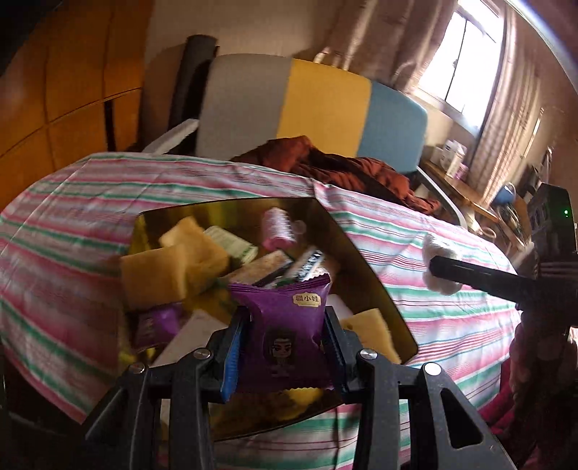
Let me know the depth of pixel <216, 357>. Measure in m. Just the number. 0.073
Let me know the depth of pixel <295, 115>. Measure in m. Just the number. 0.848
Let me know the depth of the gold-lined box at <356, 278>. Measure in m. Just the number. 0.280
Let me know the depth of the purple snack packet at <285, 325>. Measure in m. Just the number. 0.097
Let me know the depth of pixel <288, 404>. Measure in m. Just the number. 0.135
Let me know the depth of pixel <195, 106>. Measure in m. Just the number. 0.843
